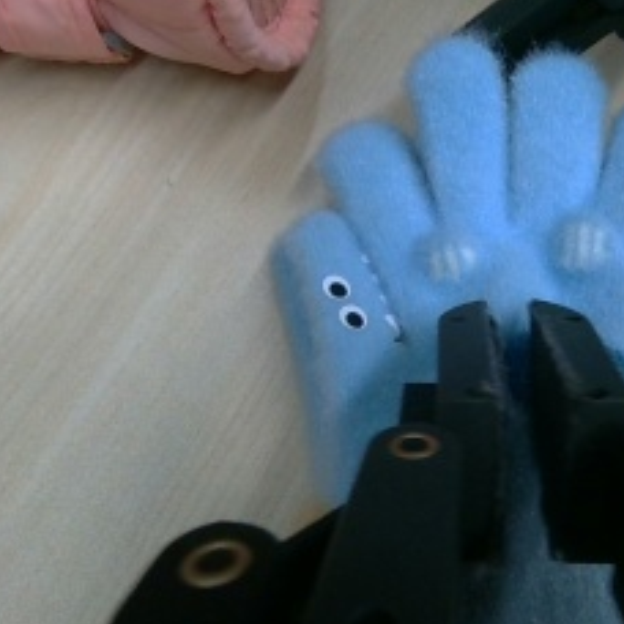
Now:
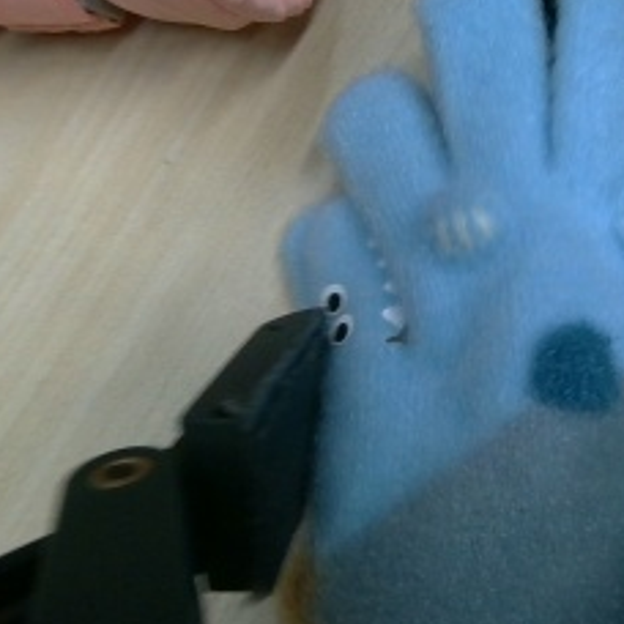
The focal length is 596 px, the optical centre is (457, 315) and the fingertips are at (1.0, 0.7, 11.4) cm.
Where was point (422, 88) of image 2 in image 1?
[411, 144]
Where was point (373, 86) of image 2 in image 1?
[370, 134]
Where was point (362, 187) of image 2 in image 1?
[361, 215]
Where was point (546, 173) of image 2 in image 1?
[511, 225]
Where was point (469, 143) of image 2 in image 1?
[453, 200]
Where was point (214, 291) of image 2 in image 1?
[214, 297]
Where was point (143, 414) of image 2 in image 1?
[148, 404]
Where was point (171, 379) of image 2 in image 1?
[174, 373]
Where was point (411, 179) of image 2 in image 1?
[409, 219]
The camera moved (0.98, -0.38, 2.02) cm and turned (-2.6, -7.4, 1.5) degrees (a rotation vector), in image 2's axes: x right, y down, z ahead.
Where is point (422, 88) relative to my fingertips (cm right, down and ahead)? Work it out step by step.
In image 1: (411, 144)
Lens distortion: small
With the camera's turn undone = (411, 144) rotated by (2.6, 7.4, -1.5) degrees = (483, 115)
Disparity in x = 483 - 422 = 61 px
Pixels from centre = 483 - 457 = 26 px
Depth = (focal length · move right - pixels from centre · move ahead) / disparity = (596 · 0.98 - 26 · 2.02) / 61 = (584.08 - 52.52) / 61 = 531.56 / 61 = 8.7 cm
Right of the camera = (x - centre x) · depth / focal length = (422 - 457) · 8.7 / 596 = -0.5 cm
Down from the camera = (y - centre y) · depth / focal length = (88 - 315) · 8.7 / 596 = -3.3 cm
From the fingertips = (right, down, depth) - fingertips = (-0.5, -3.3, 8.7) - (1.0, 0.7, 11.4) = (-1.5, -4.0, -2.7) cm
Between the fingers? no
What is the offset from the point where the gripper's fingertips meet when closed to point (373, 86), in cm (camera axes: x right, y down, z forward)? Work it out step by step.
In image 1: (370, 134)
Lens distortion: small
With the camera's turn undone = (370, 134) rotated by (2.6, 7.4, -1.5) degrees = (442, 108)
Disparity in x = 442 - 373 = 69 px
Pixels from centre = 442 - 457 = -15 px
Depth = (focal length · move right - pixels from centre · move ahead) / disparity = (596 · 0.98 - (-15) · 2.02) / 69 = (584.08 - (-30.3)) / 69 = 614.38 / 69 = 8.9 cm
Right of the camera = (x - centre x) · depth / focal length = (373 - 457) · 8.9 / 596 = -1.3 cm
Down from the camera = (y - centre y) · depth / focal length = (86 - 315) · 8.9 / 596 = -3.4 cm
From the fingertips = (right, down, depth) - fingertips = (-1.3, -3.4, 8.9) - (1.0, 0.7, 11.4) = (-2.3, -4.1, -2.5) cm
Between the fingers? no
